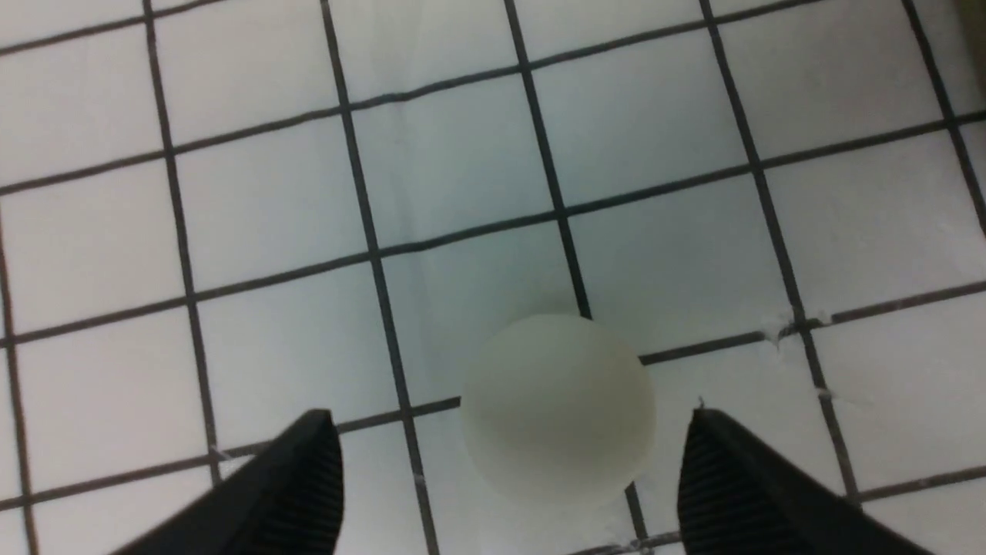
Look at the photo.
1. open gripper how much for the plain ball located at [559, 413]? (in centimetres) Round it.
4 centimetres
2. Can you tell how far the plain ball located at [559, 413] is from the camera? (in centimetres) Round it.
14 centimetres
